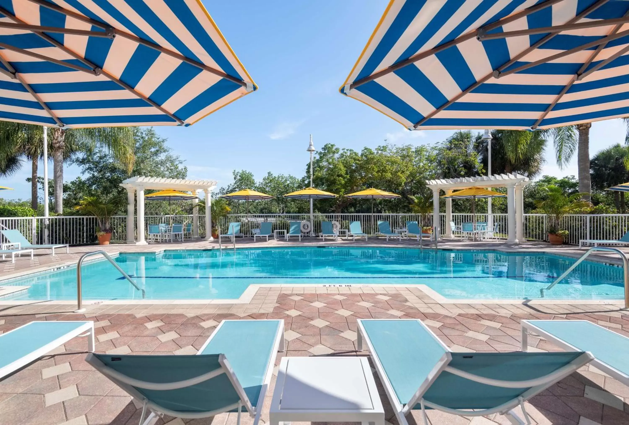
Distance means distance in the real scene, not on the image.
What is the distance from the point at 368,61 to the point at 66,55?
268 centimetres

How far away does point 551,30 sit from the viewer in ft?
6.33

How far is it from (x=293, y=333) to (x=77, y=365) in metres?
1.87

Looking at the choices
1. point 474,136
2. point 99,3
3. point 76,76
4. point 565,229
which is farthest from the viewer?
point 474,136

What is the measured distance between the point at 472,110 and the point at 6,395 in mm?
4699

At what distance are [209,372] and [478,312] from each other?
347 centimetres

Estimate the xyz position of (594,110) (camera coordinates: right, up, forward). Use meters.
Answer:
(2.98, 1.09, 3.21)

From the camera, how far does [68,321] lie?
8.61 feet

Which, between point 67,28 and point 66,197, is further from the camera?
point 66,197

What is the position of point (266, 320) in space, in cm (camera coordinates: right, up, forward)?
(-44, -99, 277)

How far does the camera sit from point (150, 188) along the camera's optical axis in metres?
12.5

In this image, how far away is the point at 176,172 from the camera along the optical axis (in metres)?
20.9

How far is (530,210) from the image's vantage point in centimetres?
2095

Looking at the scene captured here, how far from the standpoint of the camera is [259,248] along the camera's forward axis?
11.0m

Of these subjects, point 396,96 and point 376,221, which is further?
point 376,221

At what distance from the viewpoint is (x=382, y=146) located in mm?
17594

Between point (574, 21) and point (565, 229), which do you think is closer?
point (574, 21)

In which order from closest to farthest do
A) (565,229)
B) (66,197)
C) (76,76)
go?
(76,76) < (565,229) < (66,197)

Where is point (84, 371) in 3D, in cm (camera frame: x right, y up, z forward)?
(-185, -128, 242)

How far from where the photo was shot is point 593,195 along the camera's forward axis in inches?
757

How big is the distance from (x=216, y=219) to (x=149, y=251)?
458 centimetres

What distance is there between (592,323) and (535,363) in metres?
1.94

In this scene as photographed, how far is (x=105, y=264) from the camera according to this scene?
8.62m
